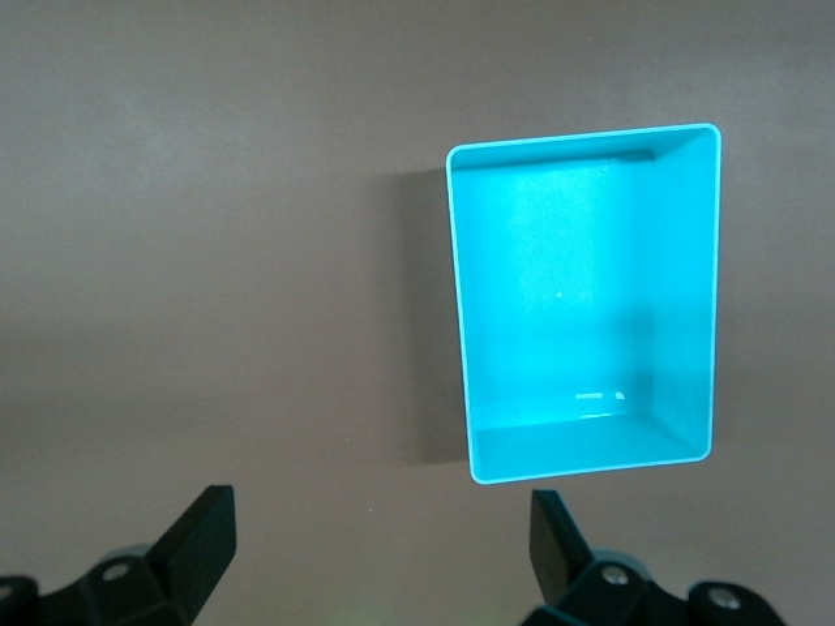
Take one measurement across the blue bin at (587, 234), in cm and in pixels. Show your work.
Physical size ≈ 25.7 cm
Edges: (459, 314), (715, 293)
Size in the image = sqrt((715 - 459)^2 + (314 - 293)^2) = 257 px
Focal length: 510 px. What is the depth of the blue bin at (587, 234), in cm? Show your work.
Distance from the camera = focal length * physical size / size in the image = 510 * 25.7 / 257 = 51.0 cm
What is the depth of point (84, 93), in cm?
50.3
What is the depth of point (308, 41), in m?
0.501
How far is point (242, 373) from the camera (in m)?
0.568
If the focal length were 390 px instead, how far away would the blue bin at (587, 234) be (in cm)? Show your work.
Distance from the camera = focal length * physical size / size in the image = 390 * 25.7 / 257 = 39.0 cm
